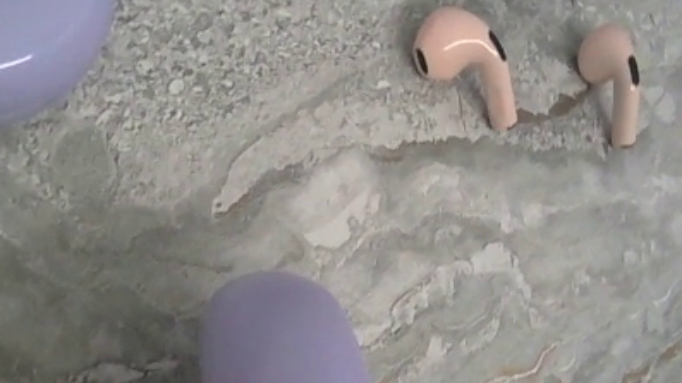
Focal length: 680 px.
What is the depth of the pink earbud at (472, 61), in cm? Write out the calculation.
Actual size ≈ 2.6 cm
Opposite edges: (423, 25), (512, 92)
Size in pixels = √((512 - 423)² + (92 - 25)²) = 111 px
Depth = focal length · actual size / size in pixels = 680 · 2.6 / 111 = 15.9 cm
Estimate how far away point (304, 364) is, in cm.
7.7
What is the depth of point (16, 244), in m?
0.11
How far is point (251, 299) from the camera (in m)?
0.08
